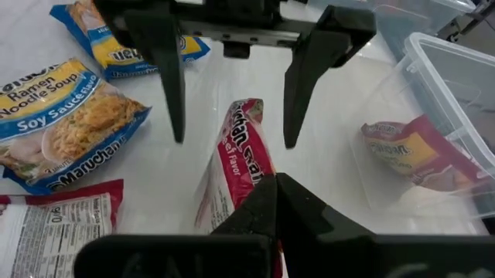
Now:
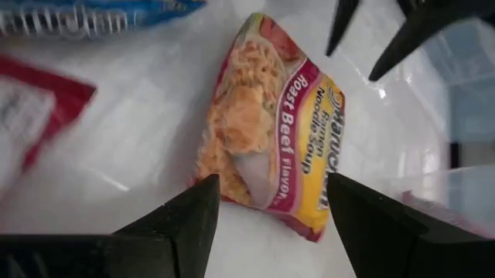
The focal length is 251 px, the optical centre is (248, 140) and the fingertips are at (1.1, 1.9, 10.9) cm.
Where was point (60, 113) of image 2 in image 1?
[114, 198]
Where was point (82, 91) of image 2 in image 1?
[118, 184]
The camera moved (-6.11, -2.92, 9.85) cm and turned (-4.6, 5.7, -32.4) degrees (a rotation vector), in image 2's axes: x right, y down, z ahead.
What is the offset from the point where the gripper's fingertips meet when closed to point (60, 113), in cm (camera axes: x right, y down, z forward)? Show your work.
In image 1: (114, 198)
Lens distortion: small
With the camera's turn undone = (114, 198) rotated by (4.6, -5.7, 32.4) degrees = (76, 89)
Shift in y = 89 - 113 = -24 px
Pixels from centre = 89 - 140 = -51 px
Depth = (focal length * move down - pixels from centre * move ahead) / shift = (251 * (-2.92) - (-51) * 9.85) / (-24) = (-732.92 - (-502.35)) / (-24) = -230.57 / (-24) = 9.6 cm
Right of the camera = (x - centre x) * depth / focal length = (60 - 248) * 9.6 / 251 = -7.2 cm
Down from the camera = (y - centre y) * depth / focal length = (113 - 140) * 9.6 / 251 = -1.0 cm
Offset = (right, down, depth) - fingertips = (-7.2, -1.0, 9.6) - (1.1, 1.9, 10.9) = (-8.3, -2.9, -1.3) cm
Would the fingertips close on that exact spot? no
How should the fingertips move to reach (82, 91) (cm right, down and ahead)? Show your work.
In image 1: (118, 184)
Lens distortion: small
With the camera's turn undone = (118, 184) rotated by (4.6, -5.7, 32.4) degrees = (88, 78)
Shift in y = 78 - 91 = -13 px
Pixels from centre = 78 - 140 = -62 px
Depth = (focal length * move down - pixels from centre * move ahead) / shift = (251 * (-2.92) - (-62) * 9.85) / (-13) = (-732.92 - (-610.7)) / (-13) = -122.22 / (-13) = 9.4 cm
Right of the camera = (x - centre x) * depth / focal length = (82 - 248) * 9.4 / 251 = -6.2 cm
Down from the camera = (y - centre y) * depth / focal length = (91 - 140) * 9.4 / 251 = -1.8 cm
Offset = (right, down, depth) - fingertips = (-6.2, -1.8, 9.4) - (1.1, 1.9, 10.9) = (-7.3, -3.7, -1.5) cm
Would the fingertips close on that exact spot? no
